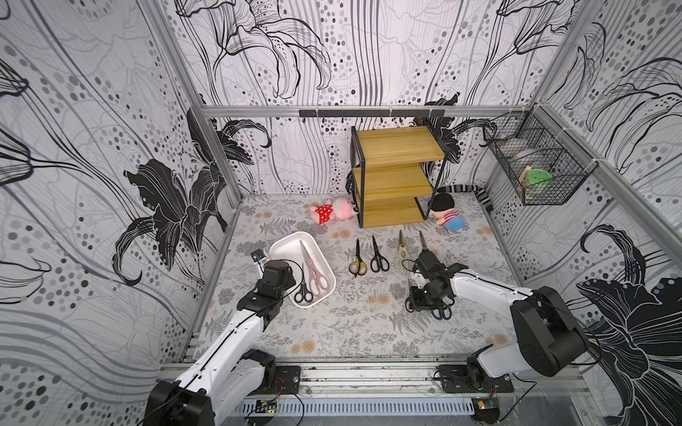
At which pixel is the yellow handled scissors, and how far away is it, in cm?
(359, 267), 98.0 cm
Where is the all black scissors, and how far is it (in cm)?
(379, 262), 100.3 cm
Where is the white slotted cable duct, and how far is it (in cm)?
(310, 406), 71.9 cm
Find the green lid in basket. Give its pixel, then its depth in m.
(534, 176), 0.812 m
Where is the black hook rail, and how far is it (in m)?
(302, 113), 0.931 m
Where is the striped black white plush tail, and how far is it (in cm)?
(483, 195), 122.8 cm
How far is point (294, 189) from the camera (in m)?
1.257
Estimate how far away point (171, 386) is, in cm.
41.2
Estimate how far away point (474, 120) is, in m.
0.996
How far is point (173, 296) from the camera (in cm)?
83.7
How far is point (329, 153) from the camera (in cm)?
111.2
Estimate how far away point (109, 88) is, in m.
0.596
